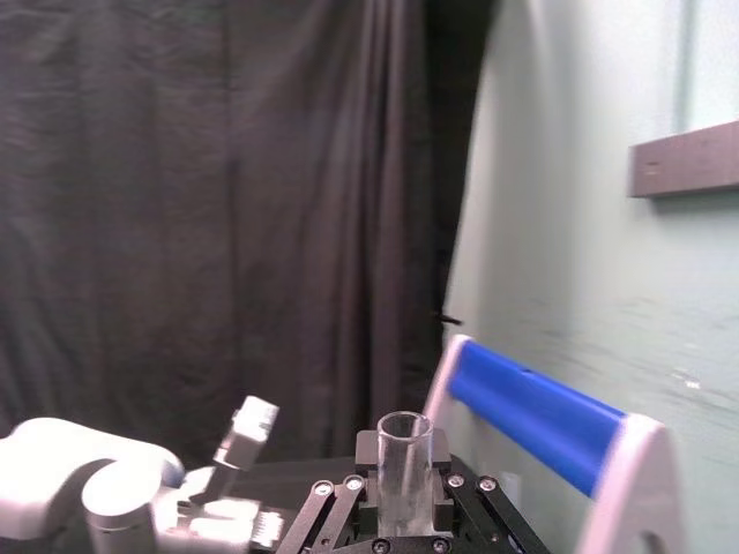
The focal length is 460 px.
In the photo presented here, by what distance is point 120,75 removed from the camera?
3.842 ft

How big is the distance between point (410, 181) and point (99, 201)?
84.3 cm

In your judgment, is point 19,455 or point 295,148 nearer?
point 19,455

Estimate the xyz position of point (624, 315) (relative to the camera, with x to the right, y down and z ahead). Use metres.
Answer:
(0.445, 0.056, 0.804)

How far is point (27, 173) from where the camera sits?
3.898 ft

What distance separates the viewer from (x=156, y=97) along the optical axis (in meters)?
1.181

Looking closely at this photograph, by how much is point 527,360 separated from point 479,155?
608 millimetres

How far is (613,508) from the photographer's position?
316mm

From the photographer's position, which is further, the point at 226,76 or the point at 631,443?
the point at 226,76

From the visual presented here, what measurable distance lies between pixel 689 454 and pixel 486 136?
0.919m

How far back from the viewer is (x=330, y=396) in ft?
3.940

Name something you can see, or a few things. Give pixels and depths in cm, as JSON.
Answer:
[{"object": "curtain", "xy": [231, 207], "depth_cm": 121.7}]

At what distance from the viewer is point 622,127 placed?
810 millimetres

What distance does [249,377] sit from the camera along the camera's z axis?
126.7 centimetres

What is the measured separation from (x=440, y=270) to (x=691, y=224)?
2.037 ft

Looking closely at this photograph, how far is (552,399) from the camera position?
1.342 ft

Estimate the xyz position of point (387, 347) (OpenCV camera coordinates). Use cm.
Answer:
(2.8, 13.4, 95.9)
